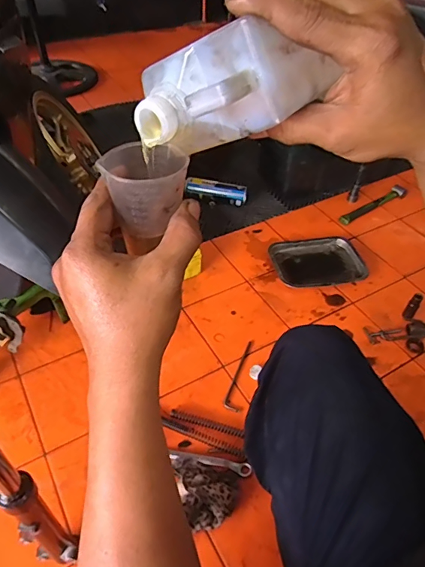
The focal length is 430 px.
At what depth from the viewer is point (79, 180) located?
105.2 centimetres

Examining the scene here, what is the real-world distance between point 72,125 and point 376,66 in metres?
1.098

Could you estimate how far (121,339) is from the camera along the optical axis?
253 mm

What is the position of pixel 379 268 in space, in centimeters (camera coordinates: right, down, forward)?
(48.1, -4.2, 123.2)

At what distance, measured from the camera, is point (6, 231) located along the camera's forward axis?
443mm

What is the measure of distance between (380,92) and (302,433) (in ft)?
1.275

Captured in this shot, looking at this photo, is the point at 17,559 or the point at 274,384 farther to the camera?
the point at 17,559

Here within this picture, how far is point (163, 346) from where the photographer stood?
0.867ft

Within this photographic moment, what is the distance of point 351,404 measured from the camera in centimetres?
51.3

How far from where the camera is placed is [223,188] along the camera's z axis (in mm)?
1373

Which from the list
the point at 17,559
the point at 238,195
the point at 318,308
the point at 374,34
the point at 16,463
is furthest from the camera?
the point at 238,195

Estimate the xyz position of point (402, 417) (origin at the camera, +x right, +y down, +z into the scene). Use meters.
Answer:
(0.230, 0.162, 0.518)

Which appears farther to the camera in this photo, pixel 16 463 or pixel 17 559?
pixel 16 463

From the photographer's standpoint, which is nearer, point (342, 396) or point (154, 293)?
point (154, 293)

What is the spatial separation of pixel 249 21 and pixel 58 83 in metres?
2.053

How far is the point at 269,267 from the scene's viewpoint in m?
1.190

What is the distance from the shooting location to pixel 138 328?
0.254m

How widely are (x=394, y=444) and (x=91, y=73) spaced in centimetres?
219.7

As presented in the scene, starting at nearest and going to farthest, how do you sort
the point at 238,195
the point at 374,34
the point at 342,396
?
the point at 374,34
the point at 342,396
the point at 238,195

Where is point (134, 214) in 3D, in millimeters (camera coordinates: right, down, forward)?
(-49, -44, 271)

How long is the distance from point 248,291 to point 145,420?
89.6 centimetres

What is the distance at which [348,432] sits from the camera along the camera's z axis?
49.5 centimetres

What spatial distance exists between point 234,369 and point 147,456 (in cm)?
72.6
